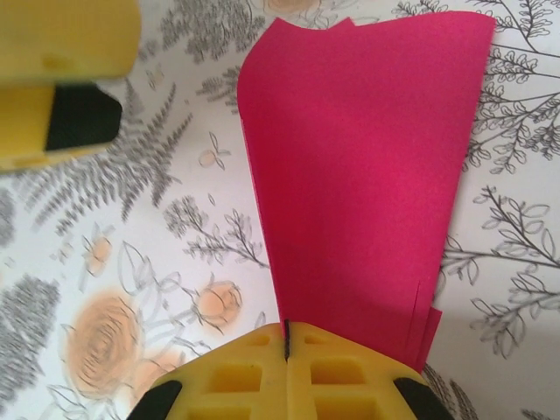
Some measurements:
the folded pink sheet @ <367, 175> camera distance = 11.8 centimeters
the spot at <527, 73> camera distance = 11.3 centimeters
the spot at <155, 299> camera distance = 13.9 centimeters
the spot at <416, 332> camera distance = 9.7 centimeters
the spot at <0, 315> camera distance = 17.4 centimeters
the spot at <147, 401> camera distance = 5.7 centimeters
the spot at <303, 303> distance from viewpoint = 11.1 centimeters
